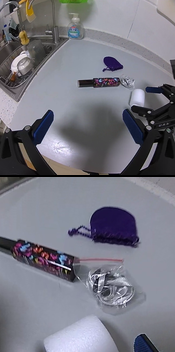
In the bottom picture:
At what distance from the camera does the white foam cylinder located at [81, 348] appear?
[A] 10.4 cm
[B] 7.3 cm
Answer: A
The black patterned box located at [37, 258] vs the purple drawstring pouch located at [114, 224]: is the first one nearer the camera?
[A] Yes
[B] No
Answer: A
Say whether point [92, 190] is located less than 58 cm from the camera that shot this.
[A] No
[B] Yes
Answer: B
